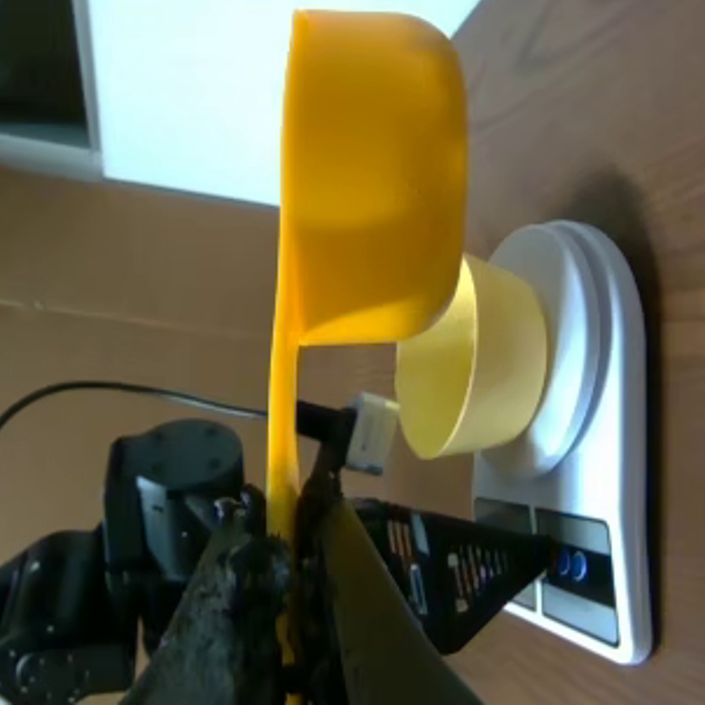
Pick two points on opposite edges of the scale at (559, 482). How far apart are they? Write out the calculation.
True size ≈ 21.2 cm
Edge pixels: (554, 222), (565, 638)
Apparent size = sqrt((565 - 554)^2 + (638 - 222)^2) = 416 px
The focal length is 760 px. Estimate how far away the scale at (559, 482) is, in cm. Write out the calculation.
Distance = focal length * true size / apparent size = 760 * 21.2 / 416 = 38.7 cm
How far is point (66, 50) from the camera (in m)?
1.242
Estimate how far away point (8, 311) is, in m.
1.156
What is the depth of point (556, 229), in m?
0.407
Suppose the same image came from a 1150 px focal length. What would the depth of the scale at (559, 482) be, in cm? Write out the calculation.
Distance = focal length * true size / apparent size = 1150 * 21.2 / 416 = 58.6 cm
